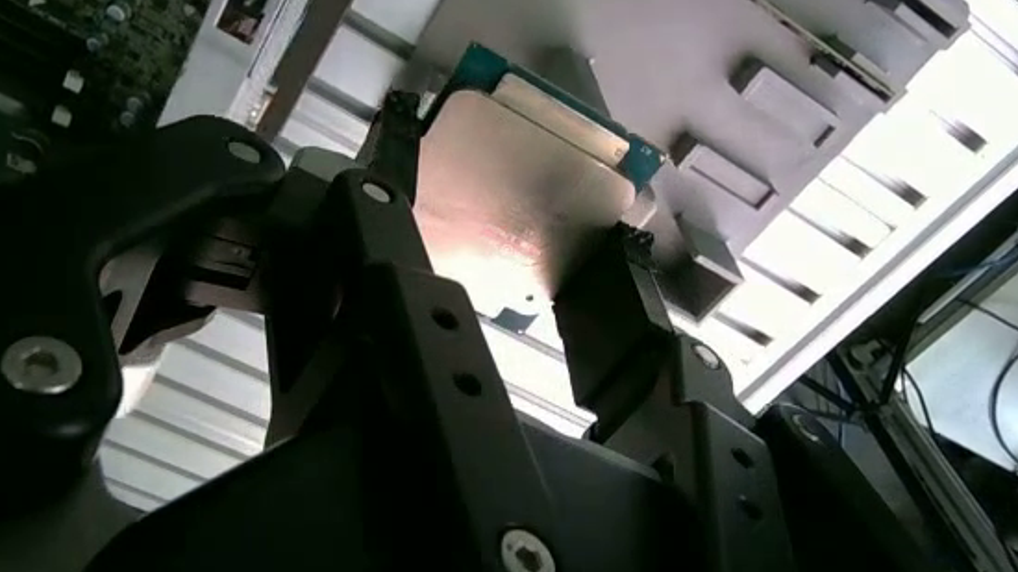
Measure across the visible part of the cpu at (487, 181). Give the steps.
Physical size ≈ 4.1 cm
Opposite edges: (420, 140), (594, 247)
Apparent size = √((594 - 420)² + (247 - 140)²) = 204 px
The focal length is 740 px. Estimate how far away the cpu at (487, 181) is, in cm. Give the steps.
Depth = focal length × physical size / apparent size = 740 × 4.1 / 204 = 14.9 cm
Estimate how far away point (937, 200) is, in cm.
40.8
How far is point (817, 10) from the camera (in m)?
0.35
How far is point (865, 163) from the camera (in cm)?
39.7
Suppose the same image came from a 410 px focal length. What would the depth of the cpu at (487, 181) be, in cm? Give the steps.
Depth = focal length × physical size / apparent size = 410 × 4.1 / 204 = 8.2 cm
